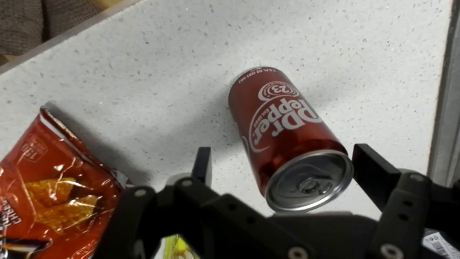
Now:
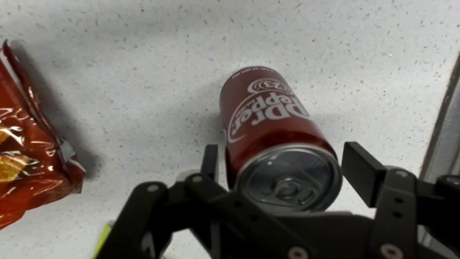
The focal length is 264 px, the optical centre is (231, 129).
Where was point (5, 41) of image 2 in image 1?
[41, 107]
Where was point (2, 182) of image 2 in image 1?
[83, 220]
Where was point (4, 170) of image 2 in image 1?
[81, 210]
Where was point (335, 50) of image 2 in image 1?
[333, 19]
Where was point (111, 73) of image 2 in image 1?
[136, 104]
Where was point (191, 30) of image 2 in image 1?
[194, 46]
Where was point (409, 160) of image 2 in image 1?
[426, 95]
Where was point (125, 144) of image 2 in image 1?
[164, 156]
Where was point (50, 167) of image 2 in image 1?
[114, 197]
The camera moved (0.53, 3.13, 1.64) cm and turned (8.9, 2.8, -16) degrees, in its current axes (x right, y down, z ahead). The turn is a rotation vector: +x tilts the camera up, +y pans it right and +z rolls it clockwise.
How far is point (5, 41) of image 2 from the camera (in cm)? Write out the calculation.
Match in image 1: (41, 107)
Lens distortion: small
Without the rotation = (41, 107) rotated by (-8.9, -2.8, 16) degrees = (32, 93)
Shift in y = 93 - 41 = 52 px
Pixels from centre = 93 - 129 = -36 px
Depth = (focal length * move down - pixels from centre * move ahead) / shift = (264 * 3.13 - (-36) * 1.64) / 52 = (826.32 - (-59.04)) / 52 = 885.36 / 52 = 17.0 cm
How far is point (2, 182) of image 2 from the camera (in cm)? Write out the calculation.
Match in image 1: (83, 220)
Lens distortion: small
Without the rotation = (83, 220) rotated by (-8.9, -2.8, 16) degrees = (29, 220)
Shift in y = 220 - 182 = 38 px
Pixels from centre = 220 - 129 = 91 px
Depth = (focal length * move down - pixels from centre * move ahead) / shift = (264 * 3.13 - 91 * 1.64) / 38 = (826.32 - 149.24) / 38 = 677.08 / 38 = 17.8 cm
